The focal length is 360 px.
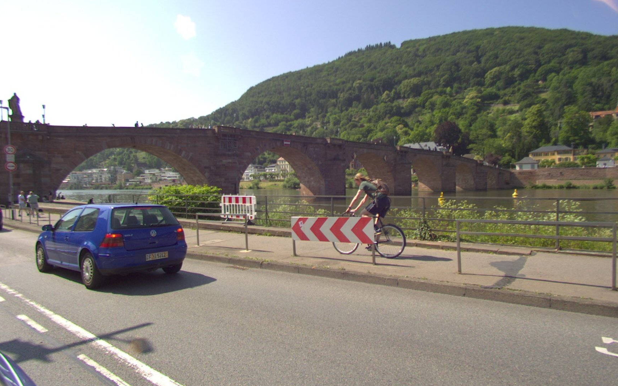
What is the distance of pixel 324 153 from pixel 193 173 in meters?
30.2

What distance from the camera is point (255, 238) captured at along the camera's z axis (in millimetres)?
11551

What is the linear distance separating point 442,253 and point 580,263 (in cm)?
239

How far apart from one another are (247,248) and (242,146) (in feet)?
182

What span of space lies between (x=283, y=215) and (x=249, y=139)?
2021 inches

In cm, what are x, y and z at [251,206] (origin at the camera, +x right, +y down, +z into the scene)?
(-202, 45, 1251)

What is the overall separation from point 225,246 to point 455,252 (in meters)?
6.01

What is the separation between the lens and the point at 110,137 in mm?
47886

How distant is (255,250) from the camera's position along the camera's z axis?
9.16 meters

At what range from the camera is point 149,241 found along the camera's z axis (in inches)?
227

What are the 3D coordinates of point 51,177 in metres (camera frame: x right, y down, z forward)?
(-32.18, -1.86, 43.37)

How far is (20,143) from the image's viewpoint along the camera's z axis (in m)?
41.1

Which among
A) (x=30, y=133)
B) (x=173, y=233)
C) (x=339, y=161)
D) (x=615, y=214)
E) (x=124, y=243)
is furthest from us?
(x=339, y=161)

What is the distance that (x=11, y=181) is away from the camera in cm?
3983

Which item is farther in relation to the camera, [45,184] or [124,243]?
[45,184]

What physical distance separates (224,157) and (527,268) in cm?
5585

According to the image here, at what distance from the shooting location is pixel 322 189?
7844cm

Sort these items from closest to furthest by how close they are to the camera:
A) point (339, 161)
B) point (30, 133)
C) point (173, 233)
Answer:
1. point (173, 233)
2. point (30, 133)
3. point (339, 161)

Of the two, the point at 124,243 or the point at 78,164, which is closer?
the point at 124,243

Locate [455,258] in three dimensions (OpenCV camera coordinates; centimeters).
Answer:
(297, 130, 732)

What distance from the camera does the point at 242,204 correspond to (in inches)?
509

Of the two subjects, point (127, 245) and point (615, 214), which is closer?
point (127, 245)

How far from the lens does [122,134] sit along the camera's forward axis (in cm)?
4908
